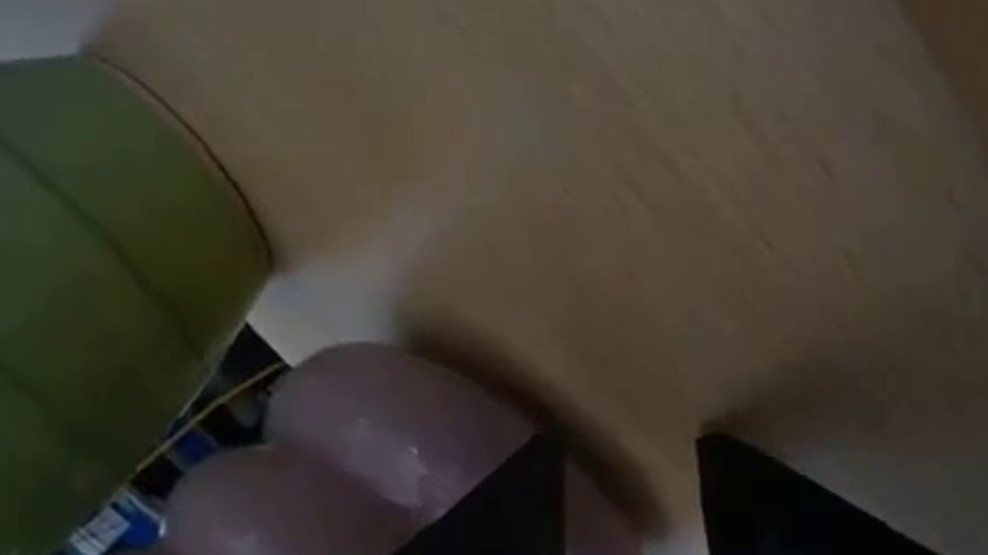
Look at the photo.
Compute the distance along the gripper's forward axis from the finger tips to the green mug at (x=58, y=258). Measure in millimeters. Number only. 22
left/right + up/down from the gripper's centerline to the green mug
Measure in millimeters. left: 96, up: 27
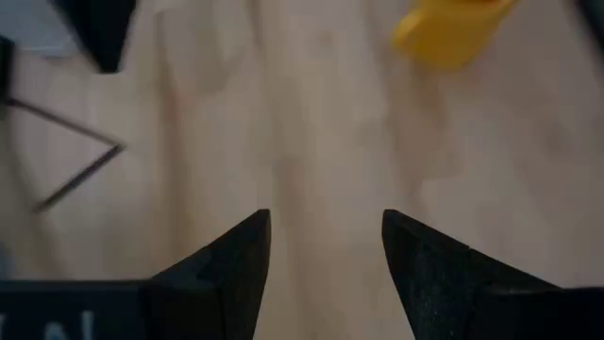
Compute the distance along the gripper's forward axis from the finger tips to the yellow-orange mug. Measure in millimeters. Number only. 198
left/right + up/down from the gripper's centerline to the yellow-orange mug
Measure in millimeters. right: 113, up: 80
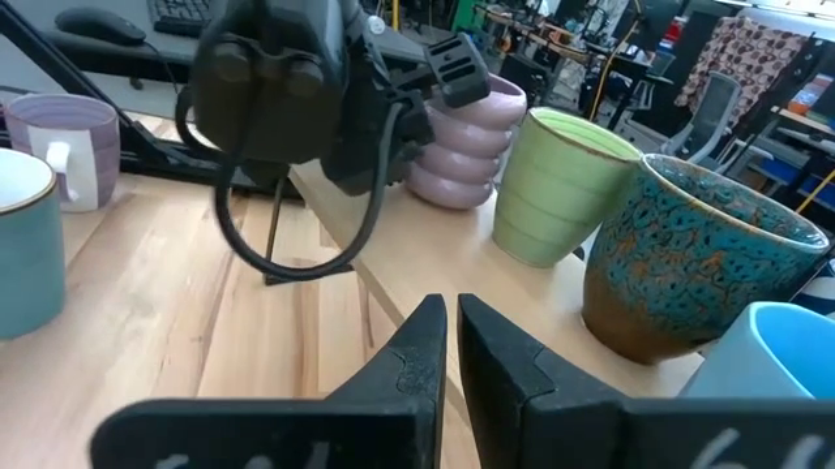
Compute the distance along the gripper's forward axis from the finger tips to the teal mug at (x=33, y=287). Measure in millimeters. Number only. 181
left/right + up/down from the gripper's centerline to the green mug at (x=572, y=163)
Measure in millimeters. right: 92, up: 4
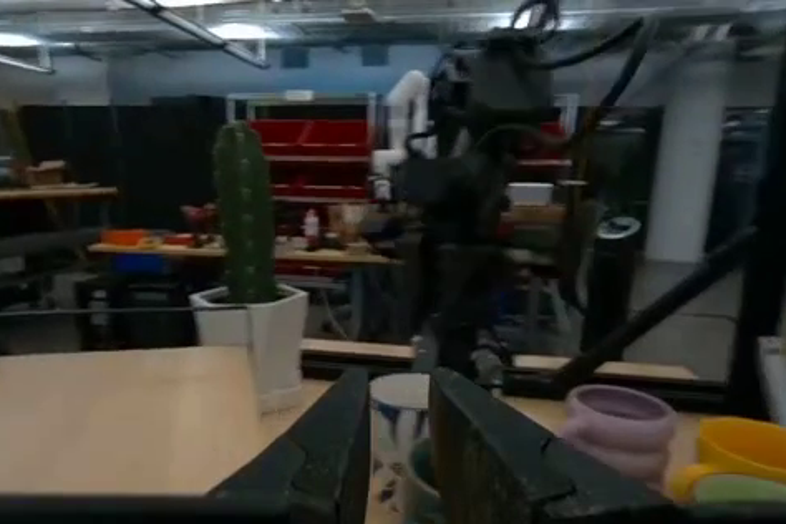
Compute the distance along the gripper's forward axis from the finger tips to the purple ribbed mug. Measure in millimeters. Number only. 262
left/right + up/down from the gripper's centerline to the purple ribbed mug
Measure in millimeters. right: 190, down: 178
